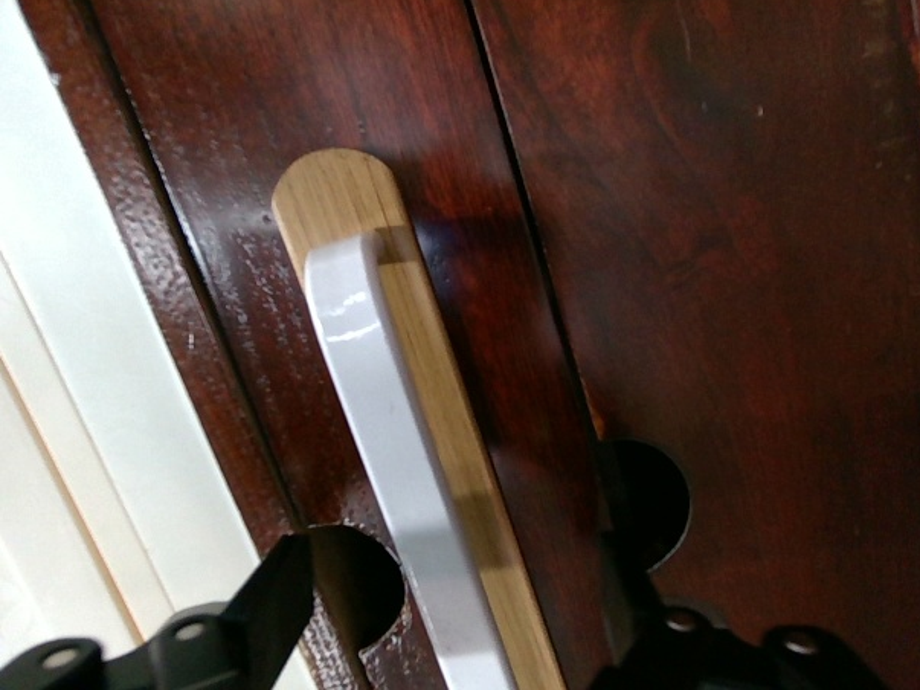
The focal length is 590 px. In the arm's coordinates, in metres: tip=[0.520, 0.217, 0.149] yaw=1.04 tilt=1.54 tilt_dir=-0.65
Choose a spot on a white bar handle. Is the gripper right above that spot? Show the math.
White bar handle: pixel (400, 477)
Going straight down, the gripper lands at: (448, 522)
Offset right in the image: about -0.026 m
Offset up in the image: about 0.042 m
Image right, in the arm's axes = (cos(yaw), sin(yaw)) = (cos(1.04), sin(1.04)) = (0.506, 0.862)
Image up, in the arm's axes = (-sin(yaw), cos(yaw)) = (-0.862, 0.506)
Move = offset right * image right + offset up * image up = -0.026 * (0.506, 0.862) + 0.042 * (-0.862, 0.506) = (-0.049, -0.001) m
New position = tip + move = (0.520, 0.217) + (-0.049, -0.001) = (0.471, 0.216) m
Distance to move = sqrt((-0.049)^2 + (-0.001)^2) = 0.049 m
Lined up (within 0.02 m)? 0.049 >= 0.02, so no
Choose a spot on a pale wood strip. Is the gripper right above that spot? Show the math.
Pale wood strip: pixel (458, 461)
Going straight down, the gripper lands at: (448, 522)
Offset right in the image: about -0.019 m
Offset up in the image: about 0.014 m
Image right, in the arm's axes = (cos(yaw), sin(yaw)) = (cos(1.04), sin(1.04)) = (0.506, 0.862)
Image up, in the arm's axes = (-sin(yaw), cos(yaw)) = (-0.862, 0.506)
Move = offset right * image right + offset up * image up = -0.019 * (0.506, 0.862) + 0.014 * (-0.862, 0.506) = (-0.022, -0.009) m
New position = tip + move = (0.520, 0.217) + (-0.022, -0.009) = (0.498, 0.208) m
Distance to move = sqrt((-0.022)^2 + (-0.009)^2) = 0.024 m
Lined up (within 0.02 m)? 0.024 >= 0.02, so no
